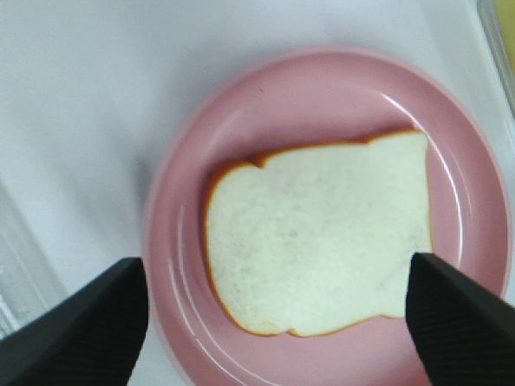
Question: Relative to where the hand is now, is the bread seen at (321, 231) left or right?
Answer: right

Question: Along the approach direction, how far is the bread seen at (321, 231) past the fingertips in m?
Answer: 0.099m

